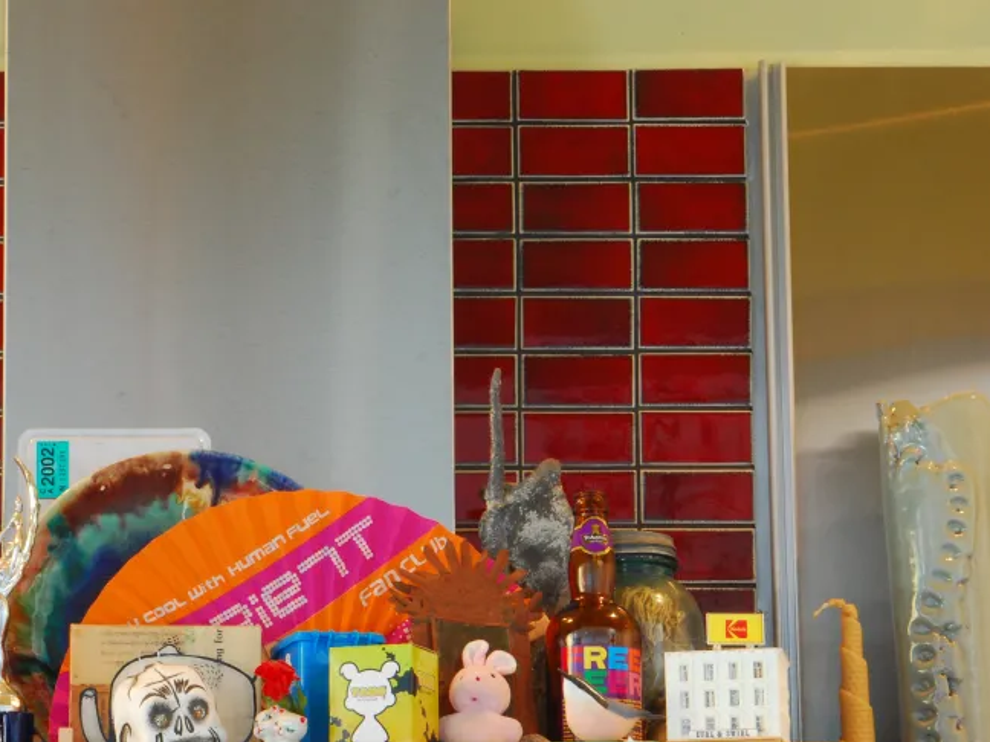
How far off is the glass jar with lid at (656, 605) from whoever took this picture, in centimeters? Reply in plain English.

Measured from the camera, the glass jar with lid at (656, 605) is 326.2 centimeters away.

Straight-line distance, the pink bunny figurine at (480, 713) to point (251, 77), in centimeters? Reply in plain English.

distance from the pink bunny figurine at (480, 713) to point (251, 77) is roughly 80.2 centimeters

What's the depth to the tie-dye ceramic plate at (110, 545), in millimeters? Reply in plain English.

Seen from the camera, the tie-dye ceramic plate at (110, 545) lies at a depth of 3167 millimeters.

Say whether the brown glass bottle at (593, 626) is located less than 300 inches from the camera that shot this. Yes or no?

yes

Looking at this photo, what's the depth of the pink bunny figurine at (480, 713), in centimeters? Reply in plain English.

The z-distance from the camera to the pink bunny figurine at (480, 713) is 288.4 centimeters.

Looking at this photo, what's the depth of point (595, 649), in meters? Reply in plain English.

The z-distance from the camera to point (595, 649) is 3.015 meters.

